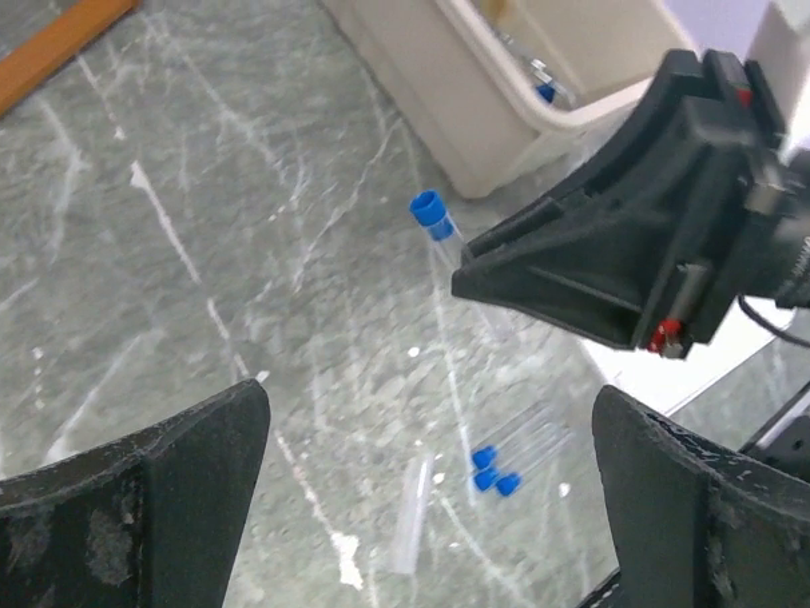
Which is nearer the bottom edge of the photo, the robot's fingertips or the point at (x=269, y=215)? the robot's fingertips
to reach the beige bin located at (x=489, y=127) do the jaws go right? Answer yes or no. yes
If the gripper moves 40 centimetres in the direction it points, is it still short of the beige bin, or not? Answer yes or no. no
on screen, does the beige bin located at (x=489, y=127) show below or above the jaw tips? above
